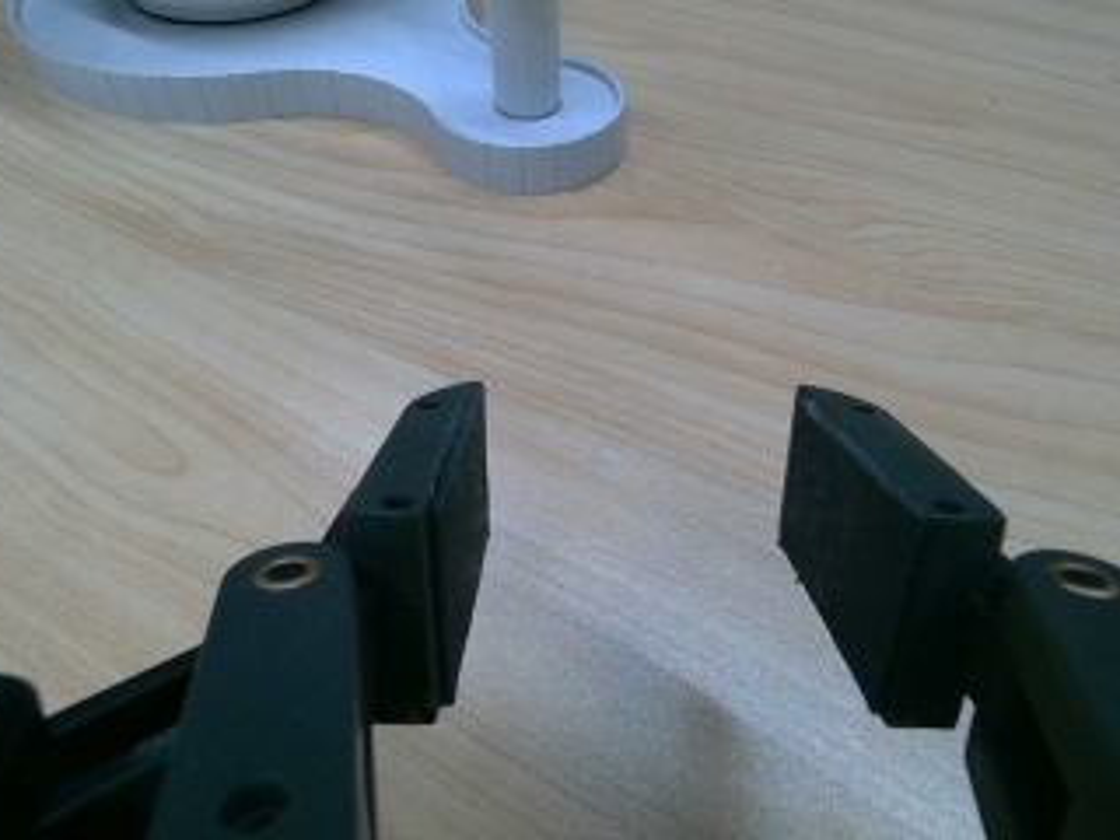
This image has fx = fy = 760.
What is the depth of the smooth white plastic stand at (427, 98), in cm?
24.8
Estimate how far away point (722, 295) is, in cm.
19.0
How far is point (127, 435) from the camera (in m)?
0.158
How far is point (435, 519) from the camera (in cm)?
7.4
